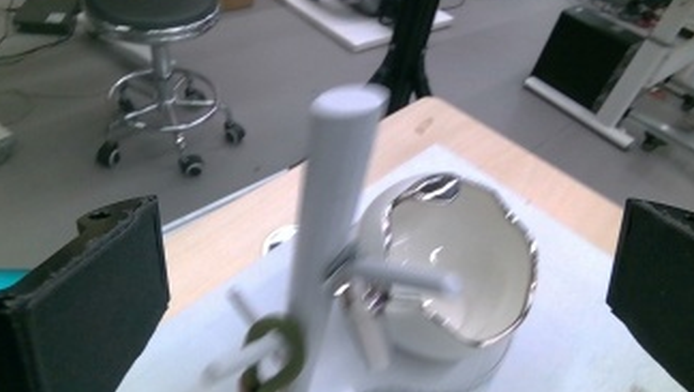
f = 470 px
At what distance from the camera does the spot at pixel (628, 181) appear?
~1.69 m
Which of the spot at pixel (677, 202) and the spot at pixel (500, 262) is at the front, depth-wise?
the spot at pixel (500, 262)
0.1 m — is the spot at pixel (339, 290) closer than that to the camera? True or false?
false
Less than 1.2 m between the lens and the spot at pixel (476, 11)? True or false?
false
